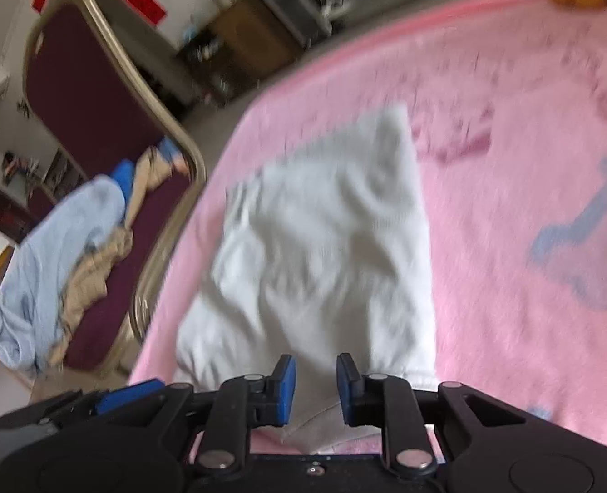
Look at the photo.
The range from the camera to pixel x=260, y=85 is 7 feet.
Measured from the camera, the farther of pixel x=46, y=159 and pixel x=214, y=125 is pixel x=46, y=159.
Depth-wise, of pixel x=79, y=86 and pixel x=145, y=17, the nearer is pixel x=79, y=86.
The straight-line distance between pixel x=79, y=86 and pixel x=145, y=17 is 8 feet.
